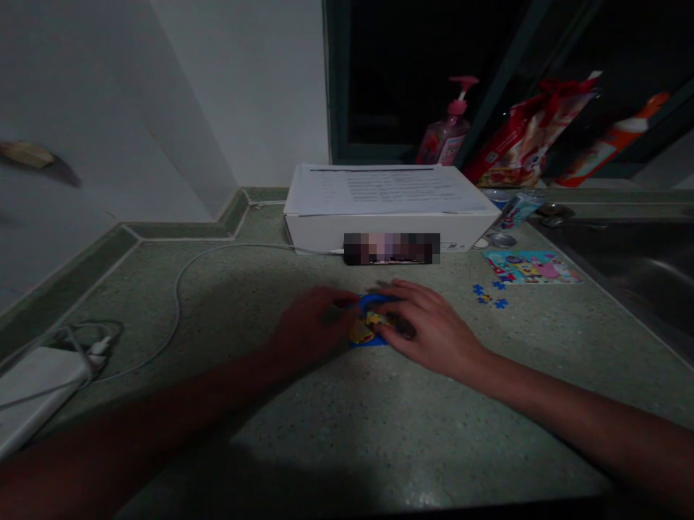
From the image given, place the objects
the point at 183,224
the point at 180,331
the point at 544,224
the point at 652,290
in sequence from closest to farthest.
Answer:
the point at 180,331 < the point at 183,224 < the point at 544,224 < the point at 652,290

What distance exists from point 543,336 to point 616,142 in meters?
0.60

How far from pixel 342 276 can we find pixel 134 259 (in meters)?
0.39

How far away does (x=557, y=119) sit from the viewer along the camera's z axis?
1.348 ft

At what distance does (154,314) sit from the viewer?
34.5cm

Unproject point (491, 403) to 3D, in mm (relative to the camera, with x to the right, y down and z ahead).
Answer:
(171, 224, 261)

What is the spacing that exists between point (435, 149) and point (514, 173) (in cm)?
20.2

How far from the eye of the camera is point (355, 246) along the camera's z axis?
0.39 m

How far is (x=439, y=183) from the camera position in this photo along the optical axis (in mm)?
417

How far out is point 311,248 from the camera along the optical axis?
0.40 m

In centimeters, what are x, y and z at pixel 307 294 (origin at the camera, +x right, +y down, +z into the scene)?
(-4.8, 5.8, 28.5)

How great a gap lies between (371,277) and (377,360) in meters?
0.17

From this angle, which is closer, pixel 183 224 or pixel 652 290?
pixel 183 224

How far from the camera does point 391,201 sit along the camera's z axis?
368 millimetres

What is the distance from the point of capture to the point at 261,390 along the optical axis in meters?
0.27

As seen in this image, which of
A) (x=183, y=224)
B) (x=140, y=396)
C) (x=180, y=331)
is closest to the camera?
(x=140, y=396)

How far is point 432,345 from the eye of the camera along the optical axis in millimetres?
240

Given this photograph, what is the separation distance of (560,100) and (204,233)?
74.9 centimetres

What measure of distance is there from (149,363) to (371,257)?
0.36 m

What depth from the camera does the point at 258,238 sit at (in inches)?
18.61

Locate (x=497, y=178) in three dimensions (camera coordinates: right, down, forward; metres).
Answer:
(0.361, -0.258, 0.523)

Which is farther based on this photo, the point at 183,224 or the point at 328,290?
the point at 183,224

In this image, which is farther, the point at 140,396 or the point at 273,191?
the point at 273,191
